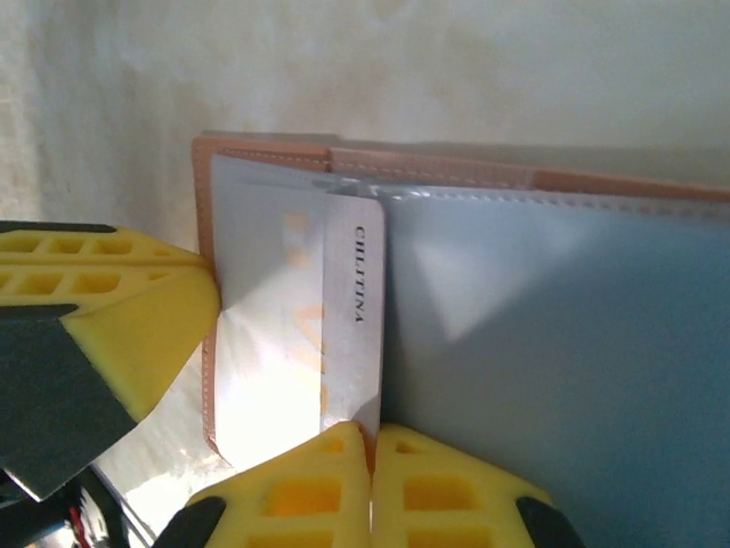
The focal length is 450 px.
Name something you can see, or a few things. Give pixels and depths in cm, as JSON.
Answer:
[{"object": "card holder", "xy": [548, 343], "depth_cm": 7.0}]

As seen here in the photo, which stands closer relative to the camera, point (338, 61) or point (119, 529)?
point (338, 61)

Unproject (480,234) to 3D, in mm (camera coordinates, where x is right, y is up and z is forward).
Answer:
(19, 7, 74)

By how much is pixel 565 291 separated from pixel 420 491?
0.127 ft

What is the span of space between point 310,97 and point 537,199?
0.056 meters

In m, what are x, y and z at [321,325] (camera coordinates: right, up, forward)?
(-0.010, -0.011, 0.102)

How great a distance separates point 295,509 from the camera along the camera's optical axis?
2.85 inches

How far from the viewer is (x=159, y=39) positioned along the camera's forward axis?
0.439 feet

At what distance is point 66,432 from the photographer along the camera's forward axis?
10.8 cm

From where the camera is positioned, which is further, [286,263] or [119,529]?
[119,529]

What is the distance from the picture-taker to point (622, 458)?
0.066 meters

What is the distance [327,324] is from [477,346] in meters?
0.035

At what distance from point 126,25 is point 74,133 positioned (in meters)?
0.076

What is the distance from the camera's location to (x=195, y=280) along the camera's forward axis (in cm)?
12.3

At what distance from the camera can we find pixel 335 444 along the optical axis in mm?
82

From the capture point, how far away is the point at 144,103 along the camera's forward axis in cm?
14.9

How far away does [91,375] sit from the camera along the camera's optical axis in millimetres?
103

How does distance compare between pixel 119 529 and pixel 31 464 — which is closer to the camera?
pixel 31 464
